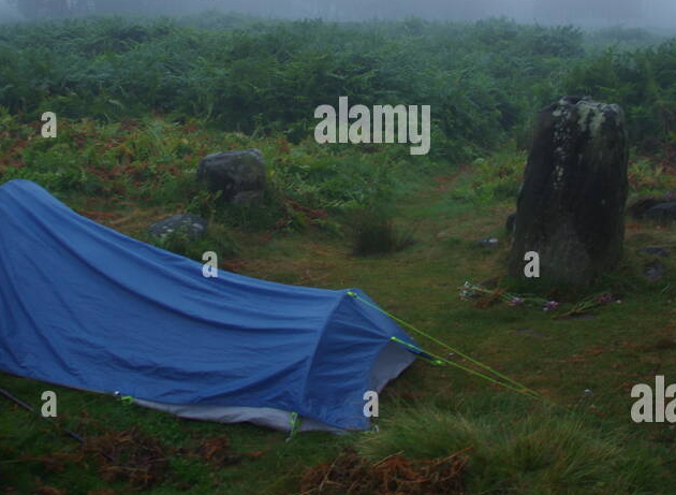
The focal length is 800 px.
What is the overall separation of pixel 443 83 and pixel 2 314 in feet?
48.1

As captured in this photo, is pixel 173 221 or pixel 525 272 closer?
pixel 525 272

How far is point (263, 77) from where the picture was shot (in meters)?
18.0

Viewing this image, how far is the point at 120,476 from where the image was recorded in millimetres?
5473

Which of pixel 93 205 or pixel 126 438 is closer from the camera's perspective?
pixel 126 438

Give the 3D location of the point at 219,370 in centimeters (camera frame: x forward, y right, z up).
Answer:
(656, -94, -97)

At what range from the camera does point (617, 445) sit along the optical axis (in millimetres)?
5340

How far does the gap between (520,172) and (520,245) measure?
18.6 feet

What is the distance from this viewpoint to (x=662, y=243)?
9250 mm

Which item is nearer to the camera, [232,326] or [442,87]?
[232,326]

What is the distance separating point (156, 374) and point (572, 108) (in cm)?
505

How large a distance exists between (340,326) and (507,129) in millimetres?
14236

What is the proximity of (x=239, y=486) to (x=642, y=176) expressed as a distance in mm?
10247

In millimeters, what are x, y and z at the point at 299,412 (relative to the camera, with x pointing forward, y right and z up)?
(6121, -277, -1220)

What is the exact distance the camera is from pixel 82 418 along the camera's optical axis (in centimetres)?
624

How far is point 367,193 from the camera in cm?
1304

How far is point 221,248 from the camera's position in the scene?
1029cm

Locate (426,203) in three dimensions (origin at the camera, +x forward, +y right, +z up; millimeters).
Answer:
(13542, 1518, 768)

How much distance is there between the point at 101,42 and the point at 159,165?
11033 millimetres

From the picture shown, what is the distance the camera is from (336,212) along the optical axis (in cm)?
1236

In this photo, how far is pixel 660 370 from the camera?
663 centimetres

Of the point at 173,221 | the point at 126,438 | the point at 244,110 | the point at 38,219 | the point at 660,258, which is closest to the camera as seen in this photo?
the point at 126,438

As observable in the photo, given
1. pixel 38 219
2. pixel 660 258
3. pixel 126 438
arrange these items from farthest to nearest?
1. pixel 660 258
2. pixel 38 219
3. pixel 126 438
